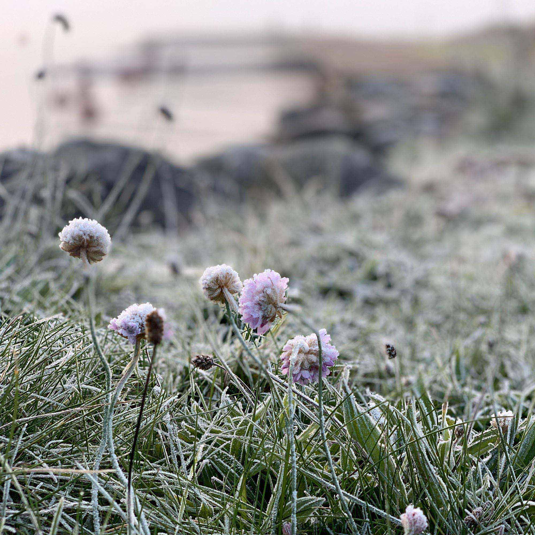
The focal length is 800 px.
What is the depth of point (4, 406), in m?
0.346
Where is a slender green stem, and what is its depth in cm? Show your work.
Location: (137, 433)
Edge pixels: (129, 523), (155, 345)
Size in pixels = sqrt((155 - 129)^2 + (523 - 345)^2) = 180 px
Actual size ≈ 6.6 cm
Depth = focal length * actual size / size in pixels = 800 * 6.6 / 180 = 29.3 cm
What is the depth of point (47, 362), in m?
0.384
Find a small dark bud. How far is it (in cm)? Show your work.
Location: (154, 327)
Edge pixels: (154, 310), (154, 345)
Size in pixels = 345 - 310 = 35 px
Actual size ≈ 1.2 cm
Depth = focal length * actual size / size in pixels = 800 * 1.2 / 35 = 27.4 cm
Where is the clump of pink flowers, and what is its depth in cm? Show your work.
Location: (263, 299)
Edge pixels: (253, 328), (272, 270)
Size in pixels = sqrt((272 - 253)^2 + (328 - 270)^2) = 61 px
Actual size ≈ 2.3 cm
Depth = focal length * actual size / size in pixels = 800 * 2.3 / 61 = 30.2 cm
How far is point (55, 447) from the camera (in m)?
0.350
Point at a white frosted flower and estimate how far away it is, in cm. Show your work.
Location: (85, 239)
Edge pixels: (61, 231), (109, 248)
Size in pixels = sqrt((109 - 61)^2 + (248 - 231)^2) = 51 px
Actual size ≈ 1.9 cm
Depth = focal length * actual size / size in pixels = 800 * 1.9 / 51 = 29.8 cm
